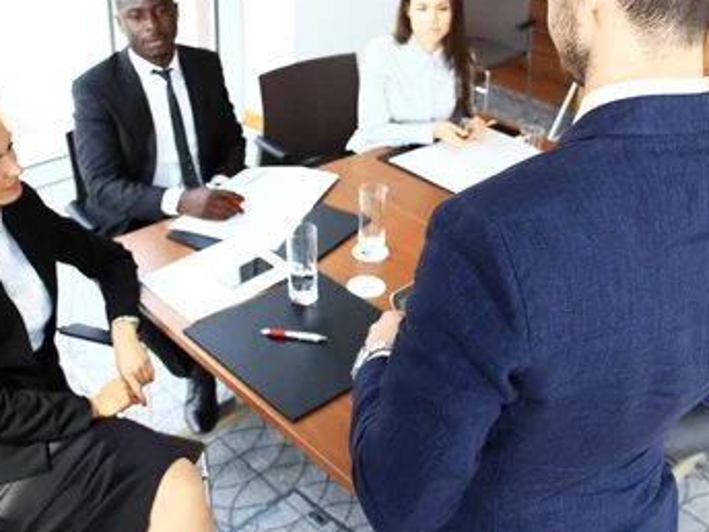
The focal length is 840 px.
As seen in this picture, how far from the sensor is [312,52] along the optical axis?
464 centimetres

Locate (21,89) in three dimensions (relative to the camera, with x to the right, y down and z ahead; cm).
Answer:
(-186, -99, 463)

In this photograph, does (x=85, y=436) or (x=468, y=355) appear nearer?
(x=468, y=355)

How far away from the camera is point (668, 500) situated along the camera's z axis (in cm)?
140

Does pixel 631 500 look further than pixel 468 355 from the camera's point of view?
Yes

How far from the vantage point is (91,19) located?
440 cm

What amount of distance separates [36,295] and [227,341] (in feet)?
1.71

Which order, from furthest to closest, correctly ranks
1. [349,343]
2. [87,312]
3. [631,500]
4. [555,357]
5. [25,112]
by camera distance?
[25,112], [87,312], [349,343], [631,500], [555,357]

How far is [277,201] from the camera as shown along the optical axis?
2.39 m

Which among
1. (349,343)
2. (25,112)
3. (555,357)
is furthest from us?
(25,112)

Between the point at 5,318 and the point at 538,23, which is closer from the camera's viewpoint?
the point at 5,318

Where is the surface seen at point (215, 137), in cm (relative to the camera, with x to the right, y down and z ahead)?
(-48, -45, 289)

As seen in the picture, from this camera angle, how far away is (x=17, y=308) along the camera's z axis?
188 cm

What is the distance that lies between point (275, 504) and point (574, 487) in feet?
4.76

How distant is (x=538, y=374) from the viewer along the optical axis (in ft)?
3.10

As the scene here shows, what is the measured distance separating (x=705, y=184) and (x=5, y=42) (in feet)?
14.9

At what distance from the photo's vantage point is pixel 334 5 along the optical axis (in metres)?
4.62

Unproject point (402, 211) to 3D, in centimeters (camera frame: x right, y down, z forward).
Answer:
(14, -16, 239)

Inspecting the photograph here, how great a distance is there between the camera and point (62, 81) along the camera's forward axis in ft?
15.3

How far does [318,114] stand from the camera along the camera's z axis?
3.29m

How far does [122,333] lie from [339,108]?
1645mm

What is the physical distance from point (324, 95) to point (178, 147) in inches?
29.8

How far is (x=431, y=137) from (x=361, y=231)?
2.64 feet
